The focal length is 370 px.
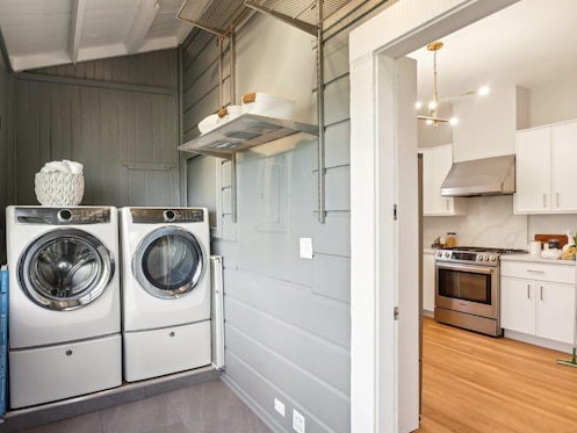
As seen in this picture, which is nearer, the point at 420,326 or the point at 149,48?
the point at 420,326

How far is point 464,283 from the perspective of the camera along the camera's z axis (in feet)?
14.4

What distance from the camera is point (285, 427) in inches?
85.0

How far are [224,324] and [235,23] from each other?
2283mm

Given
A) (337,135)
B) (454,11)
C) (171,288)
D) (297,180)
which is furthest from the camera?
(171,288)

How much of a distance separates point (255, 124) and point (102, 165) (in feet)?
7.23

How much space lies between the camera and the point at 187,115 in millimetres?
3664

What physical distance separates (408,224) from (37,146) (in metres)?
3.16

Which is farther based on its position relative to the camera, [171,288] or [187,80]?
[187,80]

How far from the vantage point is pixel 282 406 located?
218 cm

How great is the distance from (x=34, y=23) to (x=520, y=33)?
3.77 meters

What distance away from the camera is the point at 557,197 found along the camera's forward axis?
397cm

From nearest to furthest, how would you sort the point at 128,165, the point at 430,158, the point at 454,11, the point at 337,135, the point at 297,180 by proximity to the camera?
the point at 454,11, the point at 337,135, the point at 297,180, the point at 128,165, the point at 430,158

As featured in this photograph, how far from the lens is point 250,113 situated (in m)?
1.86

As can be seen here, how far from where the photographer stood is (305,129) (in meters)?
1.86

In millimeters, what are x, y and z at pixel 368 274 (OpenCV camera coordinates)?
(331, 243, 1560)

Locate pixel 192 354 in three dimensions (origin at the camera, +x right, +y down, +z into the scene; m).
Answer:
(-0.77, 1.10, 2.87)

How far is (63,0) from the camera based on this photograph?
7.72 feet

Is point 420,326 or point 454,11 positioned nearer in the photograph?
point 454,11

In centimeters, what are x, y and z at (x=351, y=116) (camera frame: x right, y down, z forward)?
(27, -44, 164)

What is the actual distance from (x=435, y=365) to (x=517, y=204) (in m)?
2.15

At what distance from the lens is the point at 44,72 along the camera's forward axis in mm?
3162

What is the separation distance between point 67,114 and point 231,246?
2.02 m
